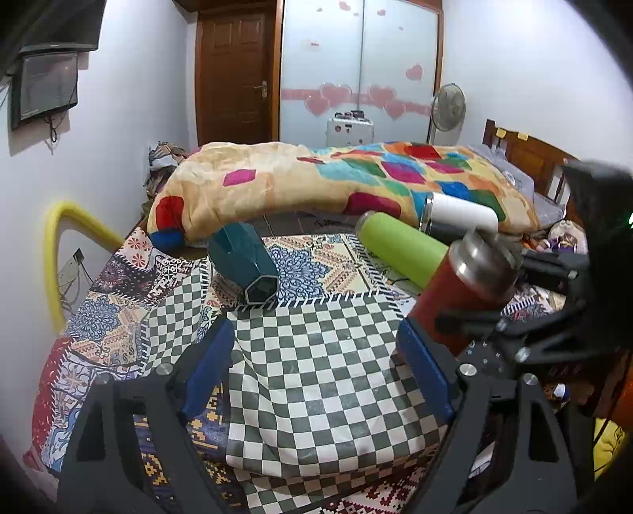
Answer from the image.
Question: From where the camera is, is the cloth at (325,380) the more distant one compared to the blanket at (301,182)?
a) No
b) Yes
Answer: a

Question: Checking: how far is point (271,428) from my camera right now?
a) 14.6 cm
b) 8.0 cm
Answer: a

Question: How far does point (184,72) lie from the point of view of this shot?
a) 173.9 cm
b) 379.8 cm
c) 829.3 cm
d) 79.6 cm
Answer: a

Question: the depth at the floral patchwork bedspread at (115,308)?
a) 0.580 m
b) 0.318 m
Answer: b

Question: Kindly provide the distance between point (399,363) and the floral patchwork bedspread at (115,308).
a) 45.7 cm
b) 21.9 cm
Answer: a

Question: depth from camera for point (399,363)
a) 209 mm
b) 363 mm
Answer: a

